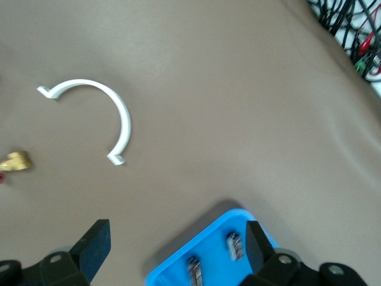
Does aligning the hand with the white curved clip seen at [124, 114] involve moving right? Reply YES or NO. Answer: NO
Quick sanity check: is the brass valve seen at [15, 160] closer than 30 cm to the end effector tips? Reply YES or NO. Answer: NO
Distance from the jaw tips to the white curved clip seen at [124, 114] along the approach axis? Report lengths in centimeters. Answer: 26.6 cm in the pointing direction.
